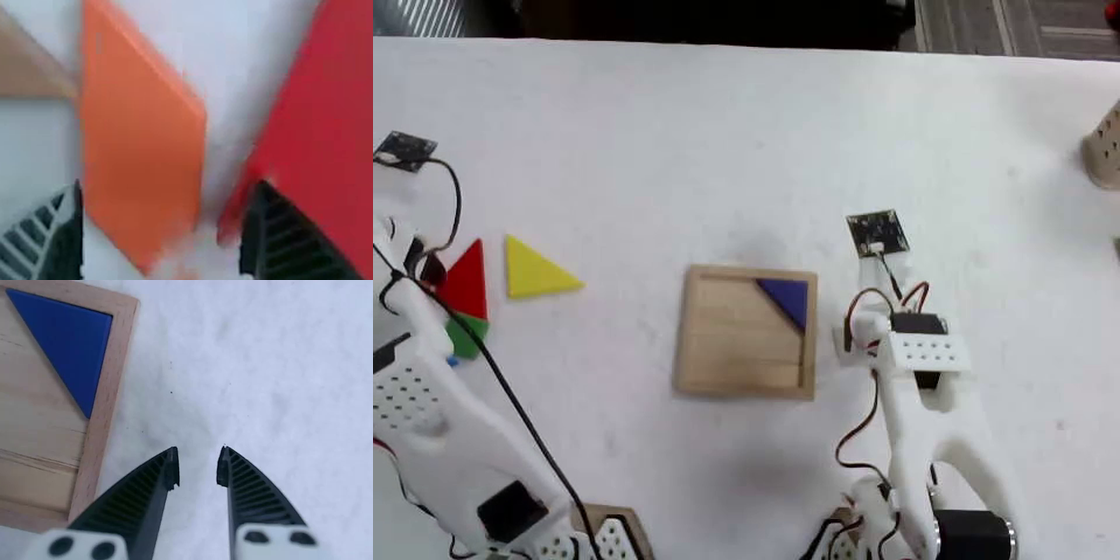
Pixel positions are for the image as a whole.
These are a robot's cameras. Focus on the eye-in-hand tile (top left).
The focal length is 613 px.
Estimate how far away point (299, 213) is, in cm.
11.7
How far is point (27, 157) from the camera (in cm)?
14.6
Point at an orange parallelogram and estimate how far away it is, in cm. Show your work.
Location: (139, 131)
Edge pixels: (142, 33), (142, 273)
Apparent size = 273 - 33 = 240 px
Physical size ≈ 5.7 cm
Depth = focal length · physical size / apparent size = 613 · 5.7 / 240 = 14.6 cm
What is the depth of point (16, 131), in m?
0.147
